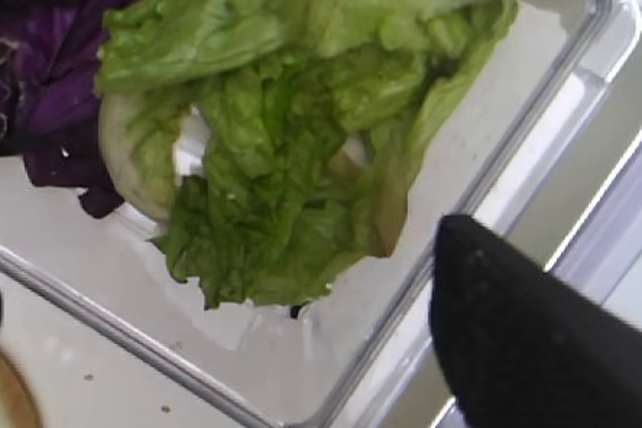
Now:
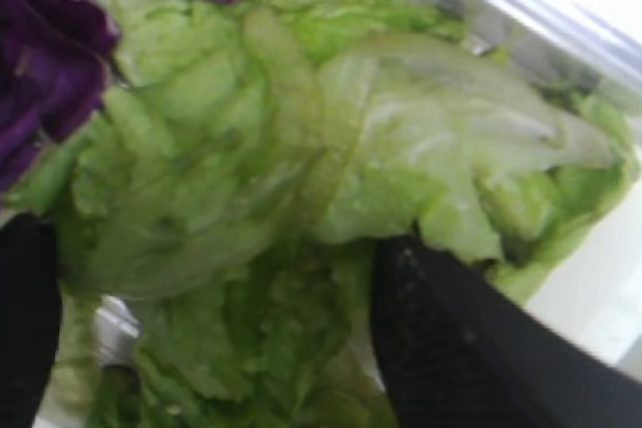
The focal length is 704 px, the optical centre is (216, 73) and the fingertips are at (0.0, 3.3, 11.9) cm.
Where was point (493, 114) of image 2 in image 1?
out of view
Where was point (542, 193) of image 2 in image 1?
[461, 30]
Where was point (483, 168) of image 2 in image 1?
[419, 9]
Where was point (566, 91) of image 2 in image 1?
out of view
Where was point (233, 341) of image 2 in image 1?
[269, 134]
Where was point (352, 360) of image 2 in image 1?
[346, 159]
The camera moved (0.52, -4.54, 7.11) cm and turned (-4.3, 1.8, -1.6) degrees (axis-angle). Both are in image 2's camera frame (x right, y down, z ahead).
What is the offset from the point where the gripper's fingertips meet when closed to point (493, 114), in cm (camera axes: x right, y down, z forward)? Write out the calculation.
In image 1: out of view, so can't triangulate
Estimated depth ≈ 11.1 cm
Right of the camera = (x − centre x) × depth / focal length = (493 − 216) × 11.1 / 704 = 4.4 cm
Down from the camera = (y − centre y) × depth / focal length = (114 − 73) × 11.1 / 704 = 0.6 cm
Offset = (right, down, depth) − fingertips = (4.4, 0.6, 11.1) − (0.0, 3.3, 11.9) = (4.4, -2.7, -0.8) cm
Would the fingertips close on that exact spot? no
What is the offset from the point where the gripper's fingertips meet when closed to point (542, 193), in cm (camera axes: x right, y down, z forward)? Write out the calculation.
In image 1: (461, 30)
Lens distortion: small
Without the rotation = (461, 30) rotated by (4.3, -1.8, 1.6) degrees = (440, -16)
Parallax in y = -16 − 193 = -209 px
Pixels from centre = -16 − 73 = -89 px
Depth = (focal length × move down − pixels from centre × move ahead) / parallax = (704 × (-4.54) − (-89) × 7.11) / (-209) = (-3196.16 − (-632.79)) / (-209) = -2563.37 / (-209) = 12.3 cm
Right of the camera = (x − centre x) × depth / focal length = (542 − 216) × 12.3 / 704 = 5.7 cm
Down from the camera = (y − centre y) × depth / focal length = (193 − 73) × 12.3 / 704 = 2.1 cm
Offset = (right, down, depth) − fingertips = (5.7, 2.1, 12.3) − (0.0, 3.3, 11.9) = (5.7, -1.2, 0.4) cm
Would the fingertips close on that exact spot? no
